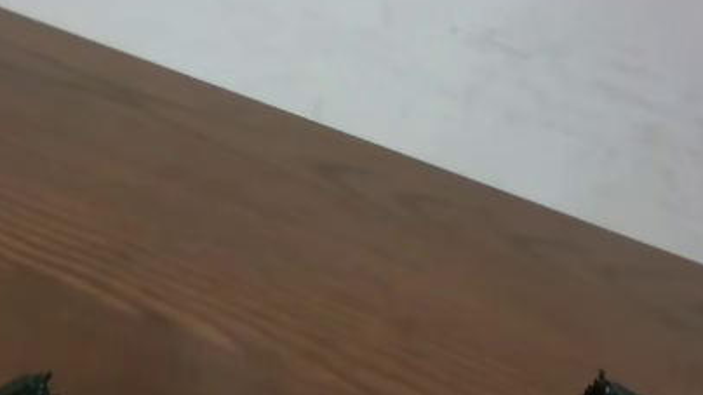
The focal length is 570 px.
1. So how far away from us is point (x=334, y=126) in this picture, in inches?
25 inches, roughly.
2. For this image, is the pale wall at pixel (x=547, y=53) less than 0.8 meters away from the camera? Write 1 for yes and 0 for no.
1
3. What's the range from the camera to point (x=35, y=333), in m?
It's about 0.28 meters away.
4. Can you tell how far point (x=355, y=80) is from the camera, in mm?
604 millimeters.
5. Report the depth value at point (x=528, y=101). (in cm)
Depth: 60 centimeters.
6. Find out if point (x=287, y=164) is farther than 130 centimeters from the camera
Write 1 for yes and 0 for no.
0
